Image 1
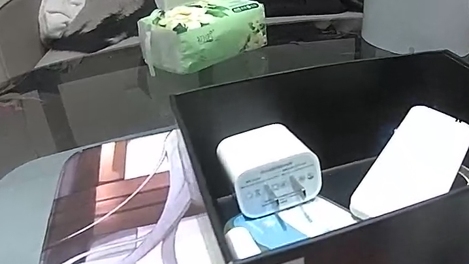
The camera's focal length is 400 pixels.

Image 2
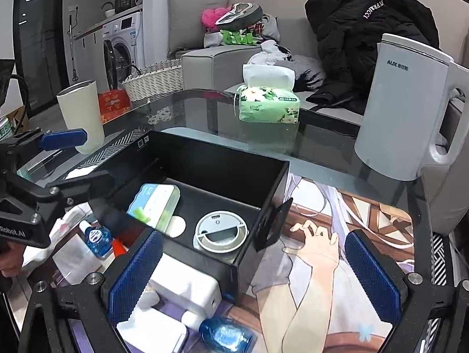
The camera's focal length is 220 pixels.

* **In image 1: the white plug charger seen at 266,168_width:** 41 millimetres
